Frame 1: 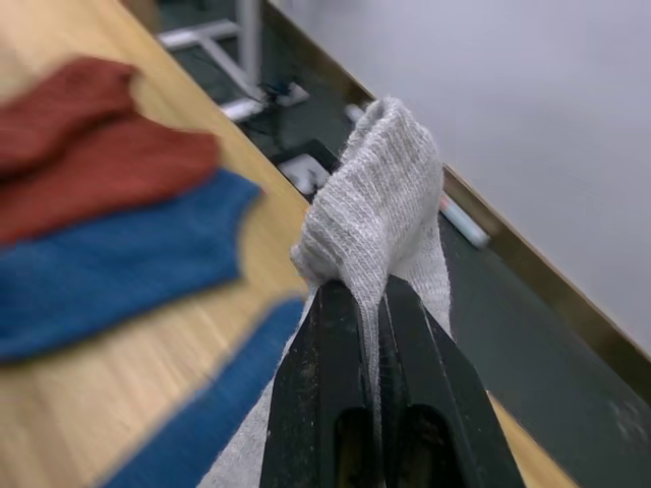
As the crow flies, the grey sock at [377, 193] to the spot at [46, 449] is 8.2 in.
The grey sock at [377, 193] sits 3.5 in from the camera.
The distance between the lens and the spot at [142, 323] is 8.9 in.
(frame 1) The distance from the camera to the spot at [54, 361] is 8.2 in.
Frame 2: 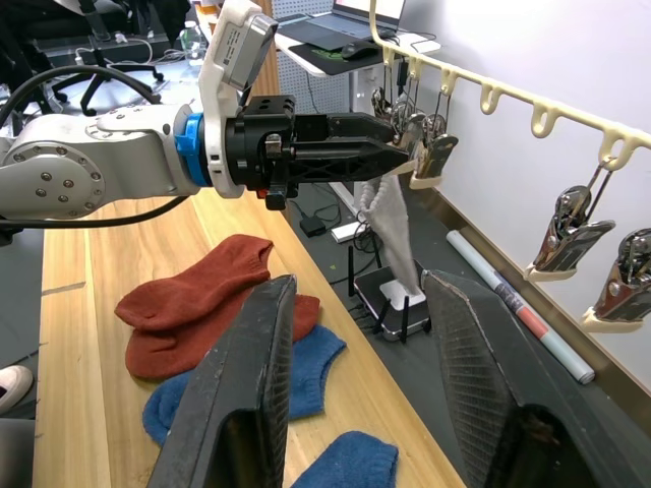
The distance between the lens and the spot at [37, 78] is 10.1 in.
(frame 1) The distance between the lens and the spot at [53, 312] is 8.2 in.
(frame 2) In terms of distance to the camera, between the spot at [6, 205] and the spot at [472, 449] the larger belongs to the spot at [6, 205].
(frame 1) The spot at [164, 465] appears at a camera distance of 7.1 in.
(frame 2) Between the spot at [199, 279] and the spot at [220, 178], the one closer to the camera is the spot at [220, 178].
